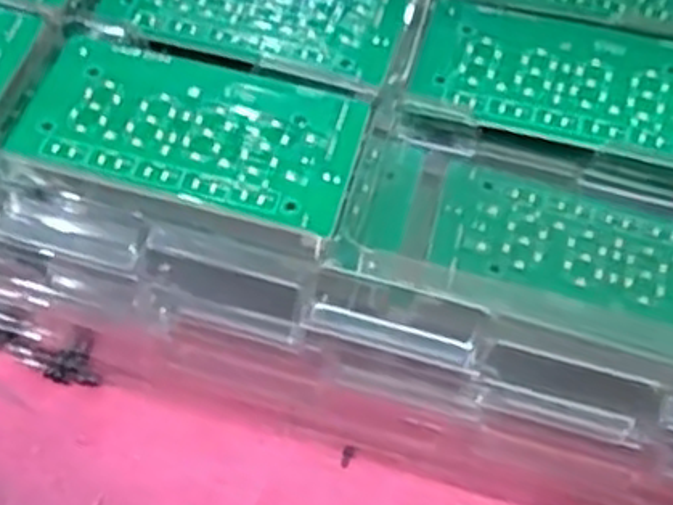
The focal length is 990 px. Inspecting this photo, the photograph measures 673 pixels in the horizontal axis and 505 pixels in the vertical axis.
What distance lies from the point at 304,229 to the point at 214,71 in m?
0.072

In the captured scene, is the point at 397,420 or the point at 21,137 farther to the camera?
the point at 397,420

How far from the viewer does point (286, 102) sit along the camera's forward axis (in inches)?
12.70

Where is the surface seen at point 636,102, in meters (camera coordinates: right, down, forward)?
(0.101, -0.051, 0.347)

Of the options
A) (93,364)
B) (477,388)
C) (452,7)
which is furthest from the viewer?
(452,7)

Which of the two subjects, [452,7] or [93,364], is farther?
[452,7]

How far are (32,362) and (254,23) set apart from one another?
0.142m

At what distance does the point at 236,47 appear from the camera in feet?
1.114

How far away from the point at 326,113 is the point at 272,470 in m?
0.117

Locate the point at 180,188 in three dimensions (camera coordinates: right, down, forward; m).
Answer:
(-0.048, -0.019, 0.297)

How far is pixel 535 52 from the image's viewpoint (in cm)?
35.9

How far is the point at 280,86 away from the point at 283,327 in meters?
0.084

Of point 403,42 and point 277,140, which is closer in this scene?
point 277,140

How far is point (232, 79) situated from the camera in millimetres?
328

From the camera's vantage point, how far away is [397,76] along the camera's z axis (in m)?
0.344

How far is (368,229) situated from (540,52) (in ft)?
0.339

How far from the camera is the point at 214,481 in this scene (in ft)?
1.041

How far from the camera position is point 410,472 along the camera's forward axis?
0.327 meters

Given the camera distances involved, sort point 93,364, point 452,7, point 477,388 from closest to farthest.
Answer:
point 477,388, point 93,364, point 452,7

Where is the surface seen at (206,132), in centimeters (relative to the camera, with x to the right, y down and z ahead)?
(-4.2, -3.8, 31.1)

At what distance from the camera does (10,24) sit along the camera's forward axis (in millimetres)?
328

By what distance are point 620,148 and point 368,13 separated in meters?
0.100

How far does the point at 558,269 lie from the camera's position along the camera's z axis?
314 mm
